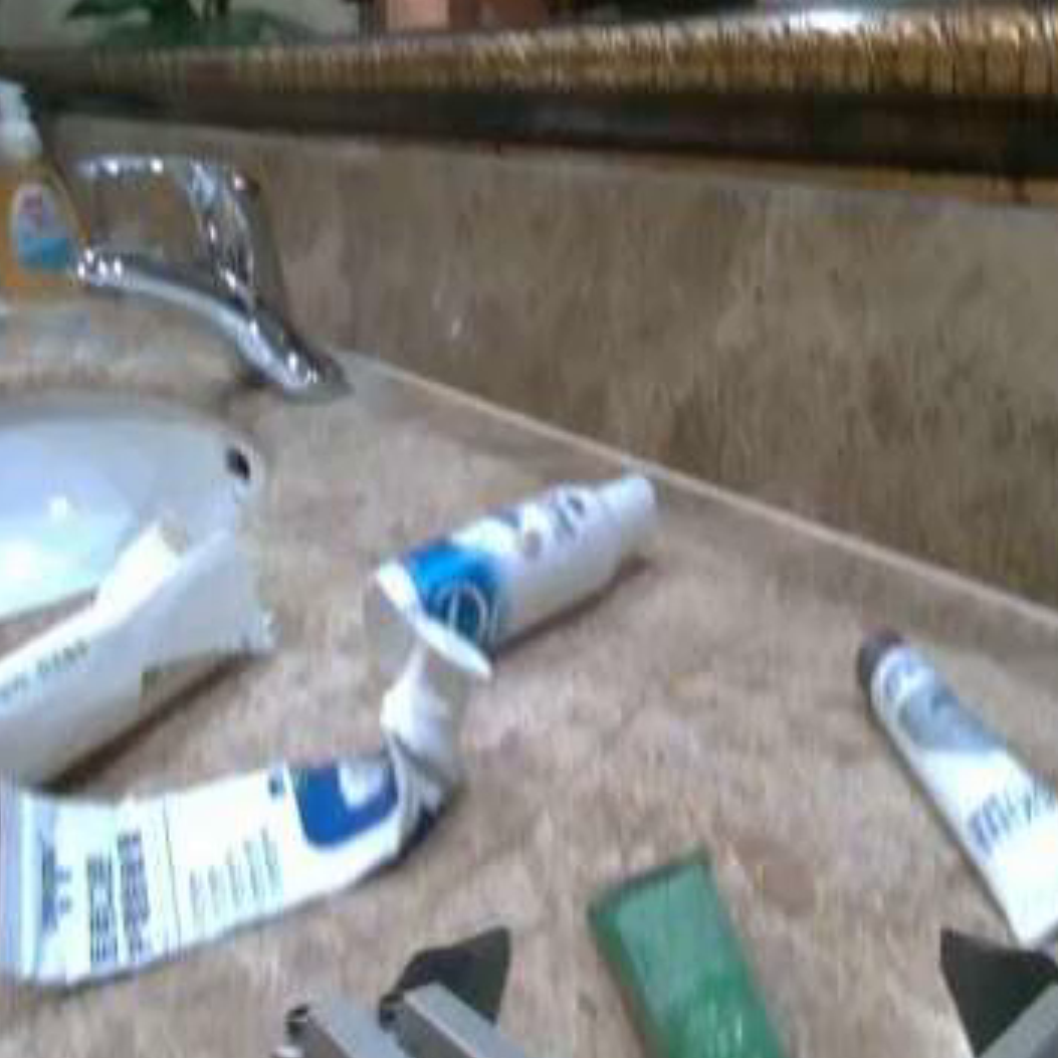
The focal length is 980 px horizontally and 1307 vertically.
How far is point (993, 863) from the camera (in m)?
0.287
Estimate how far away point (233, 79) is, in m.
0.819
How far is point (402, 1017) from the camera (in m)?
0.149
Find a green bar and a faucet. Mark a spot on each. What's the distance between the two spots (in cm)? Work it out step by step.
Green bar: at (685, 963), depth ≈ 24.4 cm
Faucet: at (203, 278), depth ≈ 68.8 cm
Difference in the image plane ≈ 42.2 cm
Depth difference = 68.8 - 24.4 = 44.4 cm
Total distance = √(difference in the image plane² + depth difference²) = √(42.2² + 44.4²) = 61.3 cm
